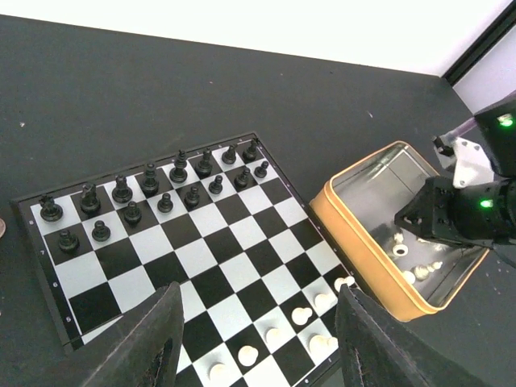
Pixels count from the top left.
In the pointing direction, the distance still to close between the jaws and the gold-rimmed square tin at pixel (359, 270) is twenty-two centimetres.
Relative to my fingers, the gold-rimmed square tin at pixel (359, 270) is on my right.
